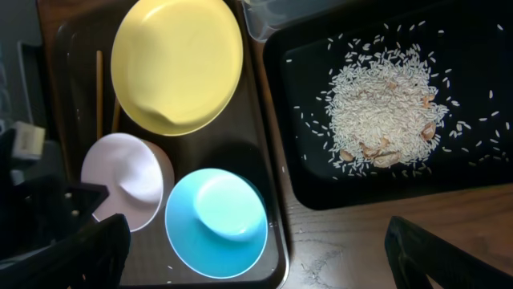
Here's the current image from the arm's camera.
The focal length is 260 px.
1. How far sideways must you move the gripper to be aligned with the yellow plate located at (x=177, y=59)?
(A) left 102 mm (B) right 102 mm
A
2. Should you shift left or right to be lined up with the light-blue bowl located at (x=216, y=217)?
(A) right (B) left
B
3. I'm the arm. In my wrist camera, how far is the yellow plate above or below where I'm pointing?
(A) up 30 mm (B) down 30 mm
A
4. What is the remaining forward travel for the fingers to reach the yellow plate?
(A) 279 mm (B) 134 mm
A
5. if the hand moves 100 mm straight ahead, does it still fall short of the light-blue bowl
(A) No (B) Yes
B
